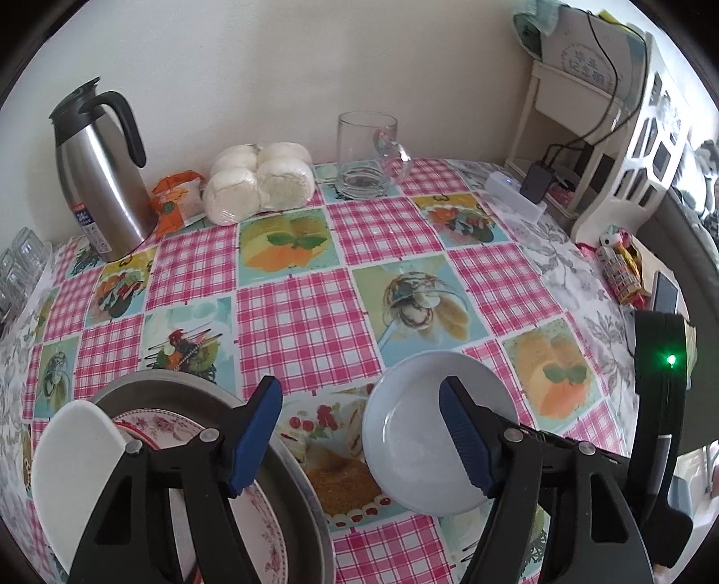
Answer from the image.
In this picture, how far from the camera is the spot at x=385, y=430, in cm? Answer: 18.3 cm
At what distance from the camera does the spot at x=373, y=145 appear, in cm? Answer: 30.9 cm
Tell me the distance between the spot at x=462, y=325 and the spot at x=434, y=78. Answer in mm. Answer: 461 mm
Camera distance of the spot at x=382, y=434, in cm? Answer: 18.0 cm
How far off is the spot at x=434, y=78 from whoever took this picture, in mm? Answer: 366 mm
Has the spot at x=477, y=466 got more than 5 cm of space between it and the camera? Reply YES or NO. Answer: YES
